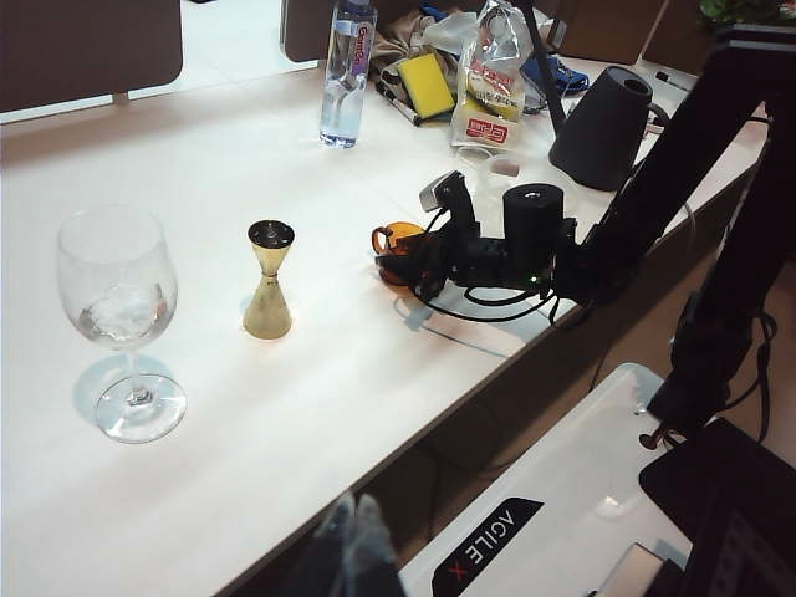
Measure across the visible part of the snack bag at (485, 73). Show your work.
Physical size ≈ 10.8 cm
Endpoints: (458, 70), (521, 78)
Size in pixels = sqrt((521 - 458)^2 + (78 - 70)^2) = 64 px
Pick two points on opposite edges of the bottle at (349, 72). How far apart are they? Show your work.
Physical size ≈ 6.1 cm
Endpoints: (327, 70), (367, 75)
Size in pixels = sqrt((367 - 327)^2 + (75 - 70)^2) = 40 px
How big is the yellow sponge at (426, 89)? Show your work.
Physical size ≈ 10.2 cm
Endpoints: (414, 59), (437, 113)
Size in pixels = sqrt((437 - 414)^2 + (113 - 59)^2) = 59 px
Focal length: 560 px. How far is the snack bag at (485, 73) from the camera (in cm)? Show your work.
Depth = focal length * physical size / size in pixels = 560 * 10.8 / 64 = 94.5 cm
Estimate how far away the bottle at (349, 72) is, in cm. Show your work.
Depth = focal length * physical size / size in pixels = 560 * 6.1 / 40 = 85.4 cm
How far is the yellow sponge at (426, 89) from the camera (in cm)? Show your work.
Depth = focal length * physical size / size in pixels = 560 * 10.2 / 59 = 96.8 cm
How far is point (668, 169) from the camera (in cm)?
47.9
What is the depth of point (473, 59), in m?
0.973
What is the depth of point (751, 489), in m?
0.590
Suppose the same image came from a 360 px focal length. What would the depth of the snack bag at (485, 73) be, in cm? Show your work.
Depth = focal length * physical size / size in pixels = 360 * 10.8 / 64 = 60.8 cm
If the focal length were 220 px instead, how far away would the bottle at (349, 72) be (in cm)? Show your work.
Depth = focal length * physical size / size in pixels = 220 * 6.1 / 40 = 33.5 cm
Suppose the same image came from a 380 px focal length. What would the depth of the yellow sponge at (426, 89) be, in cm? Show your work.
Depth = focal length * physical size / size in pixels = 380 * 10.2 / 59 = 65.7 cm
